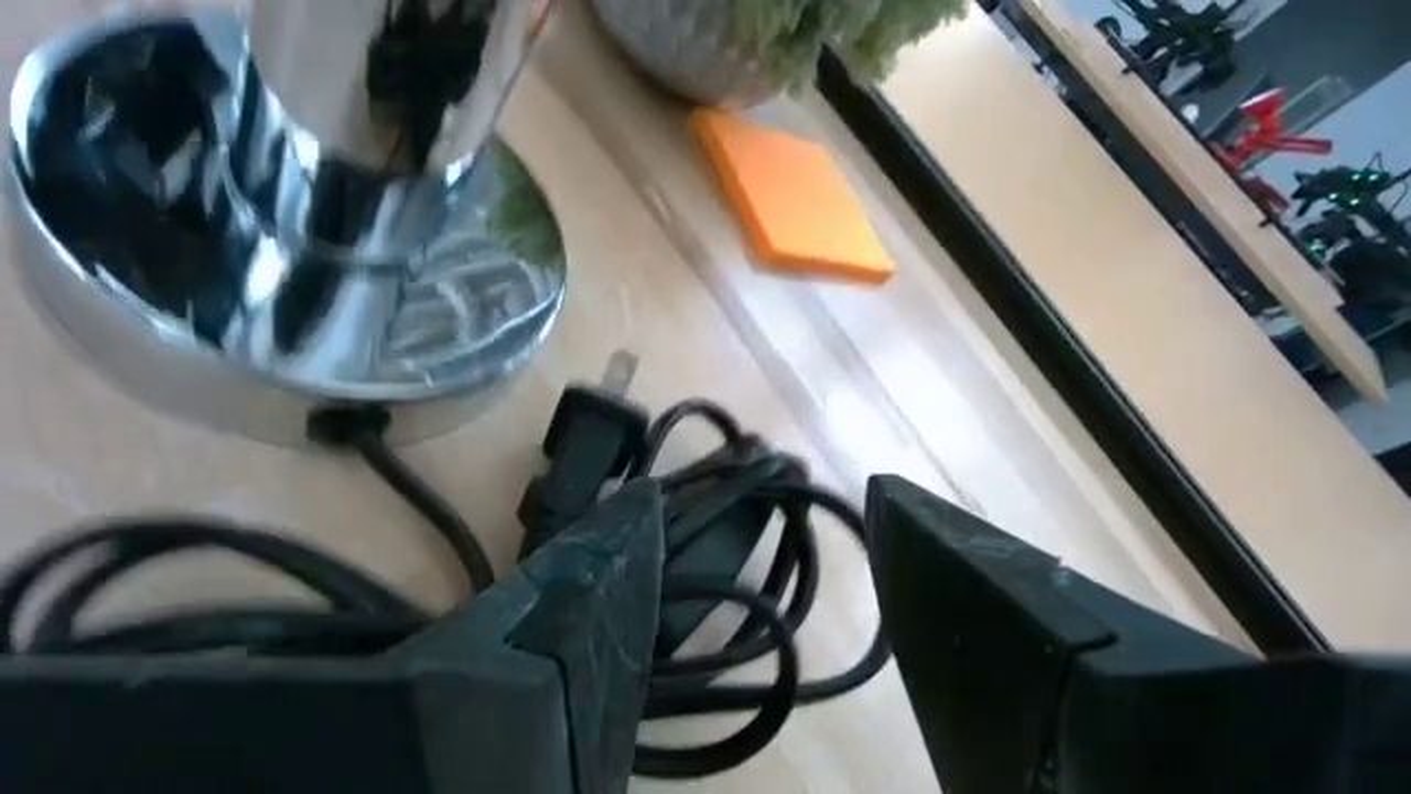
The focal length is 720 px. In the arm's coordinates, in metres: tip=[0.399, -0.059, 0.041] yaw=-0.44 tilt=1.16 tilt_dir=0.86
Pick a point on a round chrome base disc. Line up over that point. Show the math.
Round chrome base disc: pixel (243, 329)
Going straight down, the gripper lands at: (619, 636)
Error right in the image ≈ -0.079 m
Error up in the image ≈ 0.026 m
Image right, in the arm's axes = (cos(yaw), sin(yaw)) = (cos(-0.44), sin(-0.44)) = (0.905, -0.426)
Image up, in the arm's axes = (-sin(yaw), cos(yaw)) = (0.426, 0.905)
Move = error right · image right + error up · image up = -0.079 · (0.905, -0.426) + 0.026 · (0.426, 0.905) = (-0.060, 0.057) m
New position = tip + move = (0.399, -0.059) + (-0.060, 0.057) = (0.339, -0.002) m
Distance to move = √((-0.060)² + 0.057²) = 0.083 m
Already lined up (within 0.02 m)? 0.083 ≥ 0.02, so no
